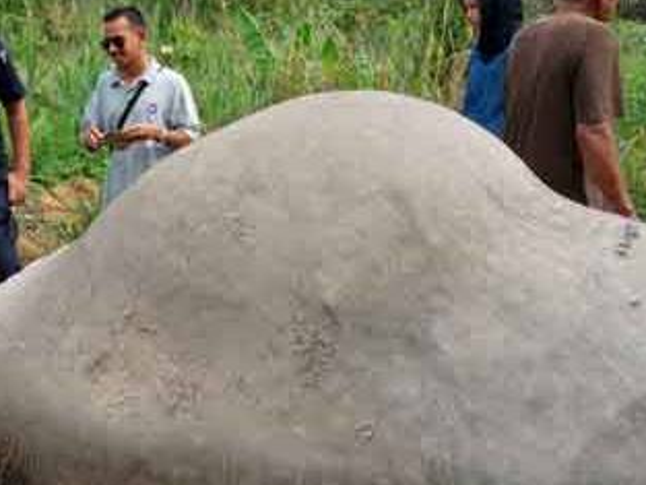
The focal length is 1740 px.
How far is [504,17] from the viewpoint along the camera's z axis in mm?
6113

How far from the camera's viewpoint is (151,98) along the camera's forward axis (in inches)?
232

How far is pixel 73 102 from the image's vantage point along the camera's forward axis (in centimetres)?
930

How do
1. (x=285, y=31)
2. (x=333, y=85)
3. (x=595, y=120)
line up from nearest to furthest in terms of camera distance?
(x=595, y=120)
(x=333, y=85)
(x=285, y=31)

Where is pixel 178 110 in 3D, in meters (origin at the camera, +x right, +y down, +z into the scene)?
(-0.49, -0.45, 5.92)

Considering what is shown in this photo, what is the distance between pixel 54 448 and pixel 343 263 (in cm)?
77

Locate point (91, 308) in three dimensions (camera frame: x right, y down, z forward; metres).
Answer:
(-0.53, 0.15, 3.93)

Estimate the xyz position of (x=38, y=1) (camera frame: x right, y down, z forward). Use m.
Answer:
(-2.09, -1.77, 12.65)

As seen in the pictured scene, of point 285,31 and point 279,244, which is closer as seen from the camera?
point 279,244

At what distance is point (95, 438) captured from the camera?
12.4ft

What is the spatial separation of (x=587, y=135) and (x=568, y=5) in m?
0.44

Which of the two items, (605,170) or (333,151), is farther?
(605,170)

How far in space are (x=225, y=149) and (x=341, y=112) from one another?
279 millimetres

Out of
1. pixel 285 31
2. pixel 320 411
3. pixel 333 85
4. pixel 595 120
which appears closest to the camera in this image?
pixel 320 411

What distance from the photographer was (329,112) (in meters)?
4.01

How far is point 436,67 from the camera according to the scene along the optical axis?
30.6 ft

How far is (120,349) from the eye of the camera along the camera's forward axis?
384 cm

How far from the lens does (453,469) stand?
138 inches

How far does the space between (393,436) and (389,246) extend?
1.41 ft

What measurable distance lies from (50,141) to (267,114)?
487 cm

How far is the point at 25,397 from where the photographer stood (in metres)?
3.92

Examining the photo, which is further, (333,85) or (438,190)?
(333,85)

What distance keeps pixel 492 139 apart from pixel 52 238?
13.0 feet
